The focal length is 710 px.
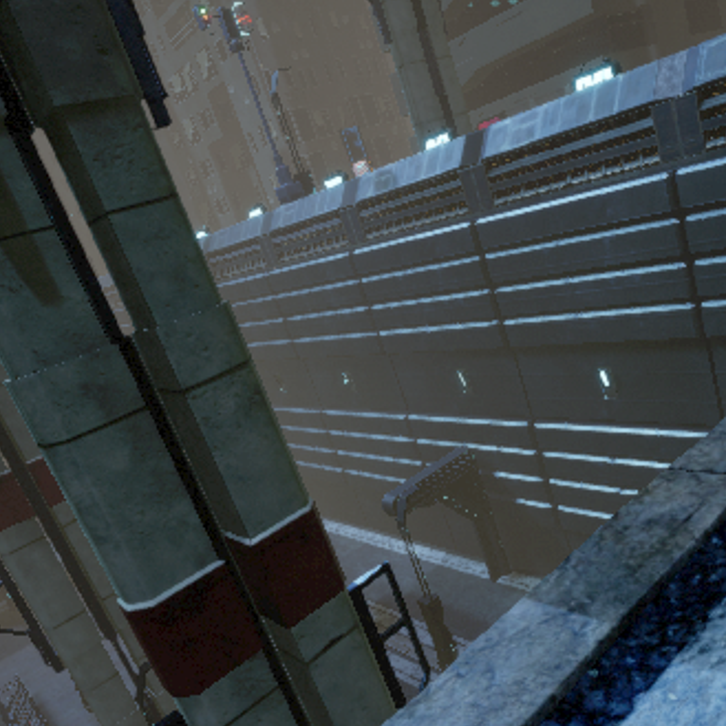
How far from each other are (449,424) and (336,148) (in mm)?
35902

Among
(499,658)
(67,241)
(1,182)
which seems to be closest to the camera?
(499,658)

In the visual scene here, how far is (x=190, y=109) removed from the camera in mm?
58299

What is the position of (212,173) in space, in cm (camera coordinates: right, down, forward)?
(-1132, -1472, 5988)

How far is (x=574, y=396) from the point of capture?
18.8 m

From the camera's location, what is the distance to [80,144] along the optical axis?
22.8 feet

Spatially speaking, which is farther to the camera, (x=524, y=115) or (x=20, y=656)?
(x=20, y=656)

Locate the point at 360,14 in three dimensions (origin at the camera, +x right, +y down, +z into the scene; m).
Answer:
(0.39, -25.84, 56.12)

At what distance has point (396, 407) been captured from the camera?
25.9 metres

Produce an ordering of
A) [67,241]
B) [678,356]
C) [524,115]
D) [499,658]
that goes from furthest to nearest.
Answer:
[524,115], [678,356], [67,241], [499,658]

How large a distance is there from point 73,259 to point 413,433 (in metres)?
18.9

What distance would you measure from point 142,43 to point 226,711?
22.4 feet

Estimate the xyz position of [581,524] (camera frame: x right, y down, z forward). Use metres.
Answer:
(6.62, 4.86, 20.12)

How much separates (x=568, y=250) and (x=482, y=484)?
362 inches

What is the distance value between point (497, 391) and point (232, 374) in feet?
48.3

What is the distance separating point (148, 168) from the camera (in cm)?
727

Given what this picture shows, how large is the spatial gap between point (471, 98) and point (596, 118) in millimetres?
19918

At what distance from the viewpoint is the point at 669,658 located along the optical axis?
1349 millimetres

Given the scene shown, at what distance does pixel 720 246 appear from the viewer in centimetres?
1383

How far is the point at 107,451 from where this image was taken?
6.89 meters

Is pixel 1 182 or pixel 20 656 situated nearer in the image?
pixel 1 182

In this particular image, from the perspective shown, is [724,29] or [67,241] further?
[724,29]

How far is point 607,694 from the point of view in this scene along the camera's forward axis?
1.32 meters
